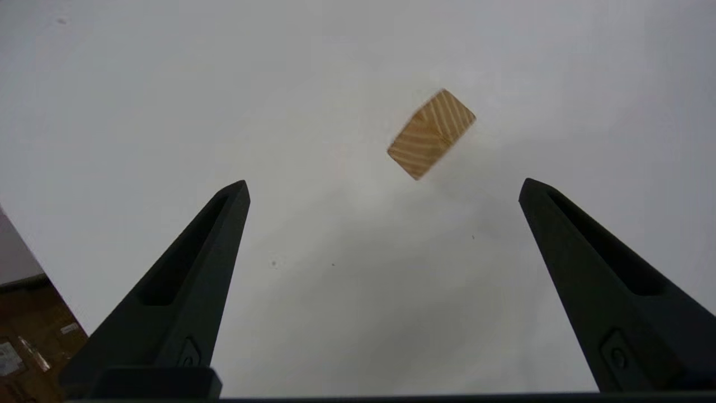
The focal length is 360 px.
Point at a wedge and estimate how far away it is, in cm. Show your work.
Pixel: (432, 134)
Endpoints: (400, 165), (460, 101)
Span in pixels = √((460 - 400)² + (165 - 101)²) = 88 px
True span ≈ 4.9 cm
Distance = focal length · true span / span in pixels = 360 · 4.9 / 88 = 20.0 cm
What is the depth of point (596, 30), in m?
0.195
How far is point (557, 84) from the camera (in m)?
0.199
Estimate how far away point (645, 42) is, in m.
0.192
